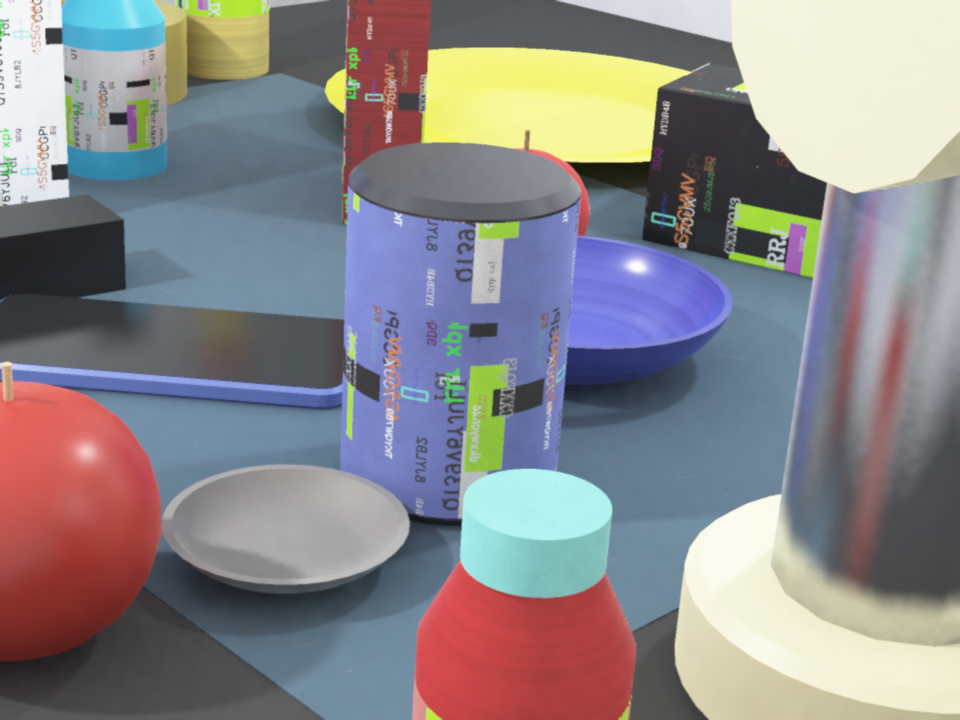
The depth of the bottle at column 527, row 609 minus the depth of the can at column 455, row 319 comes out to -17.7 cm.
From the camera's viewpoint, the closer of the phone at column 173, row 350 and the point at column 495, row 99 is the phone at column 173, row 350.
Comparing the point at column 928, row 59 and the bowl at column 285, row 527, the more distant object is the bowl at column 285, row 527.
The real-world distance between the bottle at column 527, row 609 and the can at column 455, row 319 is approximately 18.9 cm.
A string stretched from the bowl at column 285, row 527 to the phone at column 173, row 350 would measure 13.8 cm.
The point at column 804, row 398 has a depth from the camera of 42.6 cm.
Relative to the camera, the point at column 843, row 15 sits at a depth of 36.8 cm.
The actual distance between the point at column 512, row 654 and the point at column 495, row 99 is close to 74.6 cm.
